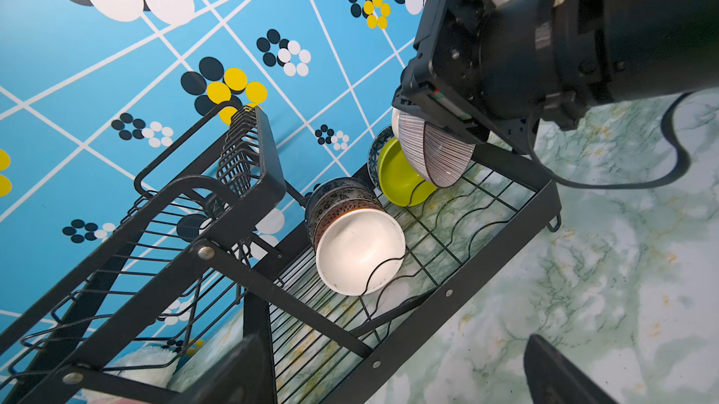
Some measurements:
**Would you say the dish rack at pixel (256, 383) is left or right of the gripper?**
left

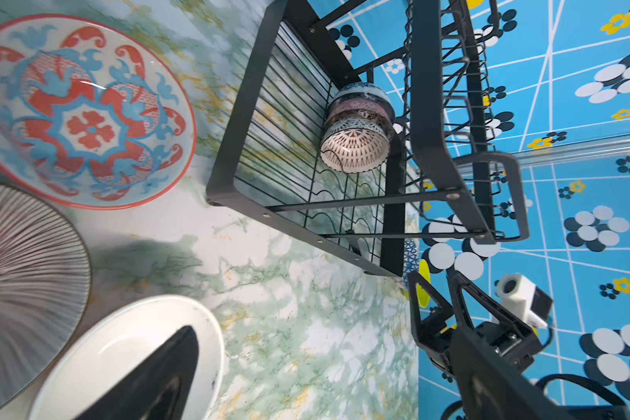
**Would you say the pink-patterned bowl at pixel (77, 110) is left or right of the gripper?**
left

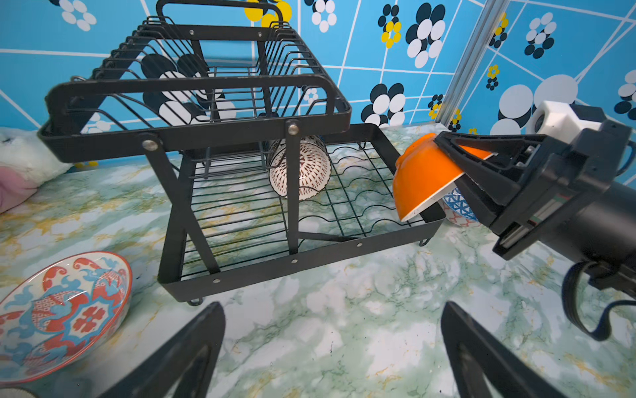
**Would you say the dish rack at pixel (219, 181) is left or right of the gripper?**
left

